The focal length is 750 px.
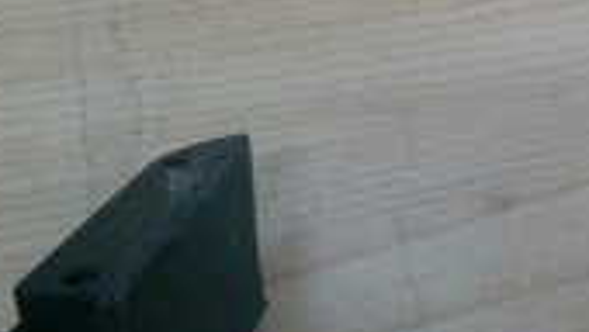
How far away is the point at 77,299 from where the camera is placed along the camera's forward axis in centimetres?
6.5

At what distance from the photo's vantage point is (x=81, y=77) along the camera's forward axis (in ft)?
0.414

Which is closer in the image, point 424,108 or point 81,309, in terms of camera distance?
point 81,309

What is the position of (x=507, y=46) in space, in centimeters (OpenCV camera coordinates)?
(3.4, -1.9, 11.5)

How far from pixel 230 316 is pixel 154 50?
5.7 cm

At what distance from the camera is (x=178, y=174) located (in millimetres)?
84

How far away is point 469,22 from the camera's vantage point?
0.119 metres

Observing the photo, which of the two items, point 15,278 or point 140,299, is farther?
point 15,278

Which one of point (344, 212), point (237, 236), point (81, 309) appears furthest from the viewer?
point (344, 212)

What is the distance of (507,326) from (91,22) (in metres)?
0.083

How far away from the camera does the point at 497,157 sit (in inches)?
4.21

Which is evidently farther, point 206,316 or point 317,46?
point 317,46

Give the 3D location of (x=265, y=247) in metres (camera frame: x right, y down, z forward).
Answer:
(-0.004, 0.011, 0.108)

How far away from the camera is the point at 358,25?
122mm

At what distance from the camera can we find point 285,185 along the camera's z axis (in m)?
0.112

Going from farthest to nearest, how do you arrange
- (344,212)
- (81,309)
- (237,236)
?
(344,212)
(237,236)
(81,309)

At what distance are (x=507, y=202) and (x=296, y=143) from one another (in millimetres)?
33

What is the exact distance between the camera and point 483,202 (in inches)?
4.11

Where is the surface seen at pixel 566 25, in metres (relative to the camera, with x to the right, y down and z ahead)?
(0.044, -0.023, 0.115)

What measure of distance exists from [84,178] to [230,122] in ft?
0.072

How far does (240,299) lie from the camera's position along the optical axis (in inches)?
3.60

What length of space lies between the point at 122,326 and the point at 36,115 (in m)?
0.067
